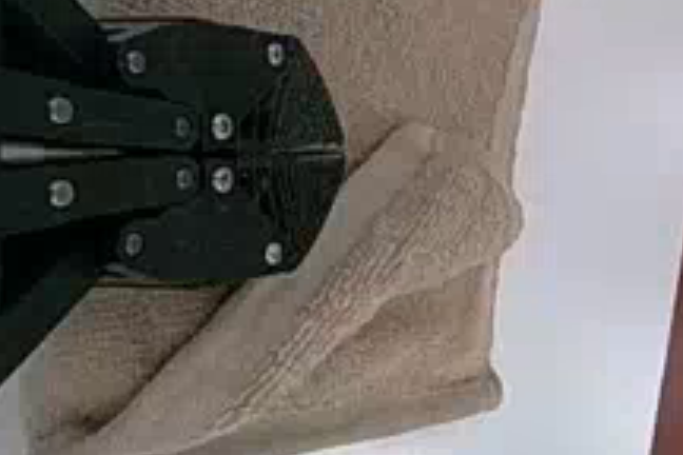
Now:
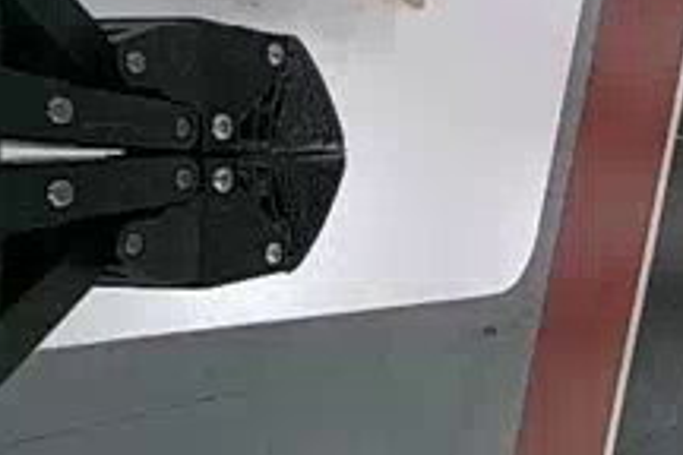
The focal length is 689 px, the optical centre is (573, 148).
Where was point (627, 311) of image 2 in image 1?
out of view
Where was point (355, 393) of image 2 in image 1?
out of view
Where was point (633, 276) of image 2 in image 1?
out of view
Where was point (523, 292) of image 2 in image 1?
out of view
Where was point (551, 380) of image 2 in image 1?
out of view
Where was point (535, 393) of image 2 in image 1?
out of view
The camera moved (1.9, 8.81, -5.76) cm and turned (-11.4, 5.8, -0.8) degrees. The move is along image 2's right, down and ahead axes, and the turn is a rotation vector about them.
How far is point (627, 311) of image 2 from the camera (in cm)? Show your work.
In image 1: out of view, so can't triangulate
Depth ≈ 301.6 cm
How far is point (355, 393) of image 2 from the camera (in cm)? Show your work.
In image 1: out of view, so can't triangulate
Depth ≈ 155.7 cm
